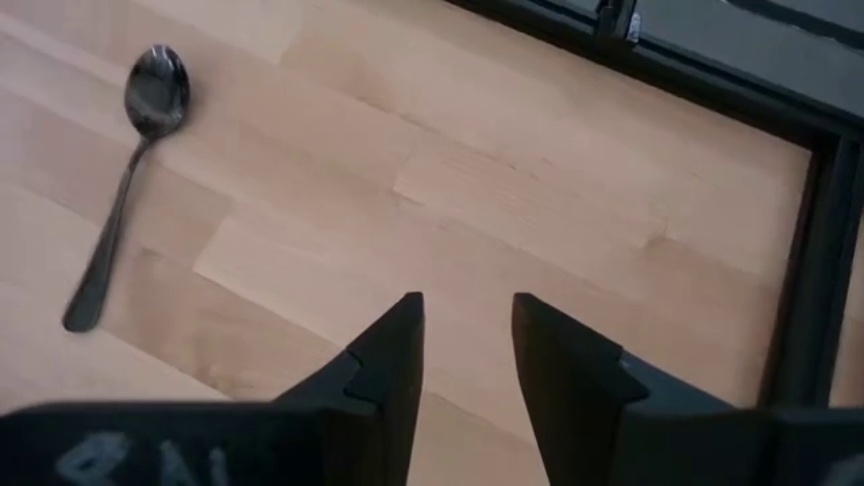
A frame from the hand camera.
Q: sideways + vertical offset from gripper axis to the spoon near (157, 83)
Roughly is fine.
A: 18 cm to the left; 5 cm up
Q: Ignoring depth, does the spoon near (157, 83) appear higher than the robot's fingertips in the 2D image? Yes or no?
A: Yes
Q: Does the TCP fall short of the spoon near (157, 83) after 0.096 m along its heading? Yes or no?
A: Yes
